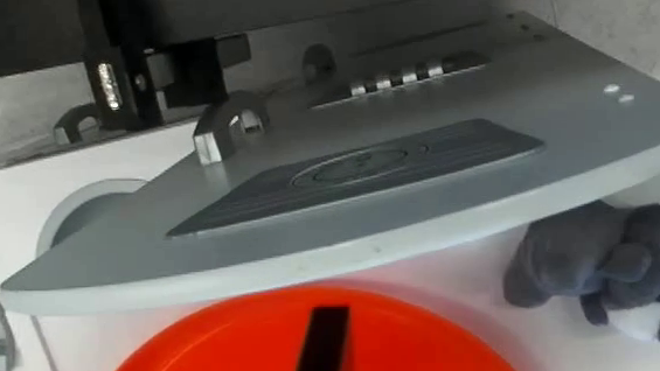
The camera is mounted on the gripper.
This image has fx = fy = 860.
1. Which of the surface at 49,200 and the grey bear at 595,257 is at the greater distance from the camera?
The surface at 49,200 is the more distant one.
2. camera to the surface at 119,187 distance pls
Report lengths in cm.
It's about 71.6 cm away.
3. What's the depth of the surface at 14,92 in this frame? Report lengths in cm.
Somewhere near 118.4 cm.
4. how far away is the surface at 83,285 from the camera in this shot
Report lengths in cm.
Around 27.5 cm.
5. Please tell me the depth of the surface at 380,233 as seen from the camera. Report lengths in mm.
About 239 mm.
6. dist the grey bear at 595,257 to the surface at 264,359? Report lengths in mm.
Just about 123 mm.
